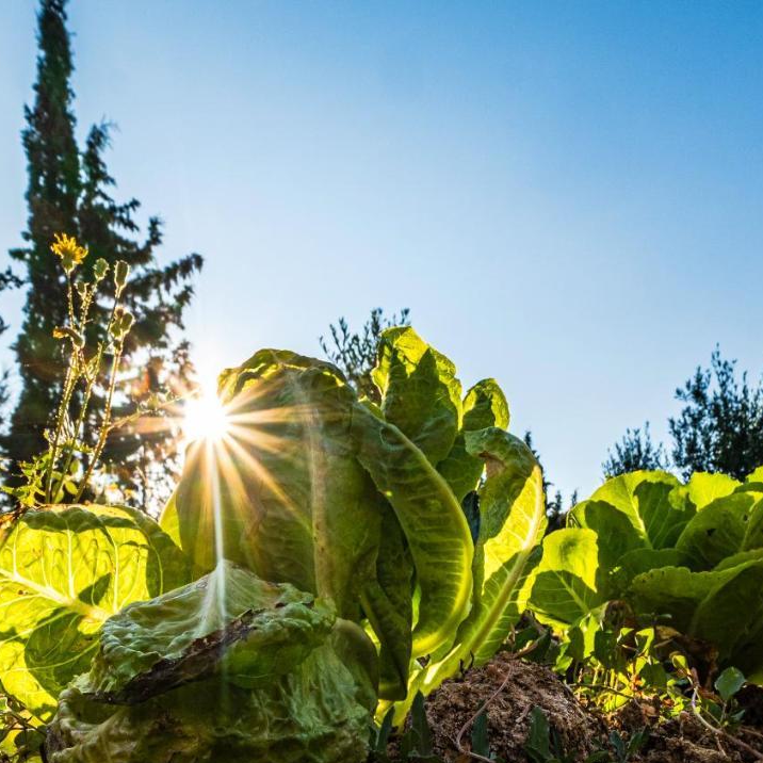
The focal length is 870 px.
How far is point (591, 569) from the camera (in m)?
0.672
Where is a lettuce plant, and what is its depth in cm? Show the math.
Location: (273, 580)
Endpoints: (37, 718), (522, 441)
Size in the image = √((522 − 37)² + (718 − 441)²) = 559 px
Real size ≈ 29.3 cm
Depth = focal length × real size / size in the image = 870 × 29.3 / 559 = 45.6 cm
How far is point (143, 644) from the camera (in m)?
0.358
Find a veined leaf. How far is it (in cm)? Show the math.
Location: (498, 550)
Endpoints: (433, 688), (522, 441)
Size in the image = √((522 − 433)² + (688 − 441)²) = 263 px
Real size ≈ 15.5 cm
Depth = focal length × real size / size in the image = 870 × 15.5 / 263 = 51.3 cm
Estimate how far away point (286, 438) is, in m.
0.454
